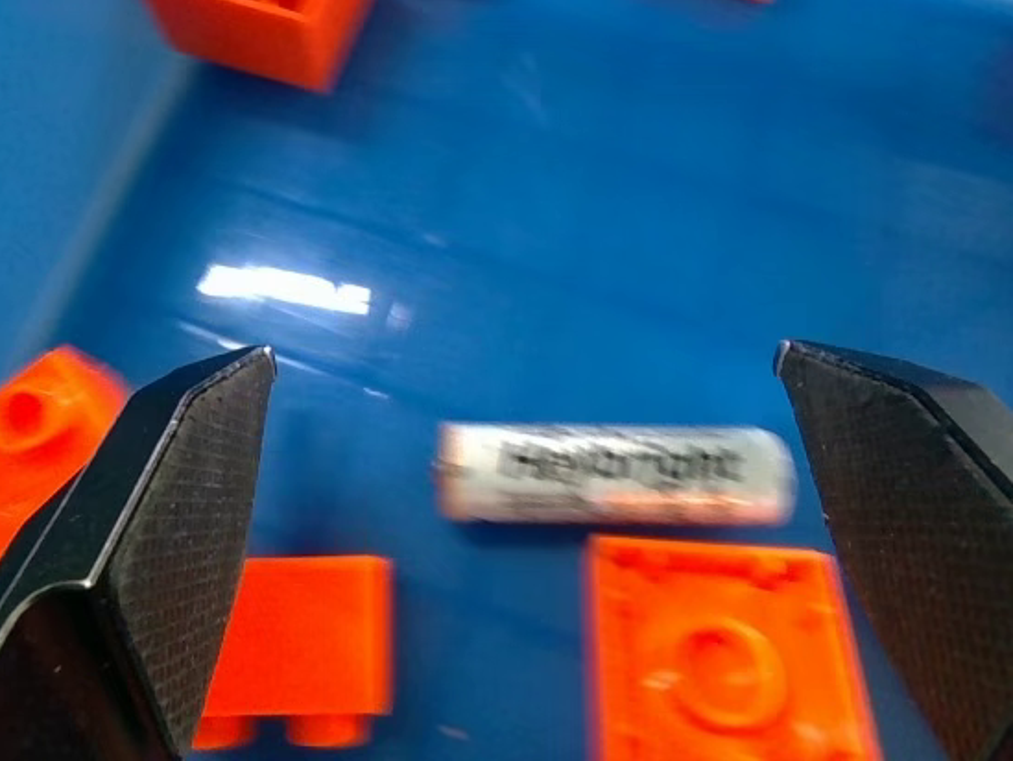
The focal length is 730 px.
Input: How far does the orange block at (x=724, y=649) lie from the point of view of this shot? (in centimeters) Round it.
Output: Roughly 10 centimeters.
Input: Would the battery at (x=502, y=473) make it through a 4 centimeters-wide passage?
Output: Yes
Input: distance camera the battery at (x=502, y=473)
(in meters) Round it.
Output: 0.11 meters from the camera.
